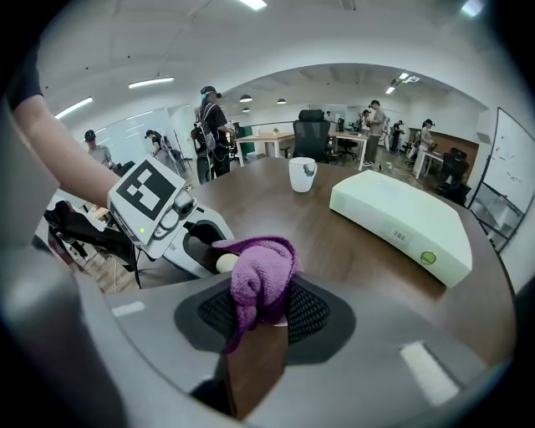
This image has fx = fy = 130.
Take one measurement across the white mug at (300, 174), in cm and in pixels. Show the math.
True size ≈ 7.6 cm
Endpoints: (289, 174), (315, 174)
Apparent size = 315 − 289 = 26 px
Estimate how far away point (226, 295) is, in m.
0.071
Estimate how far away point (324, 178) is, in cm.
46.1
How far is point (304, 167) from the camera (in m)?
0.329
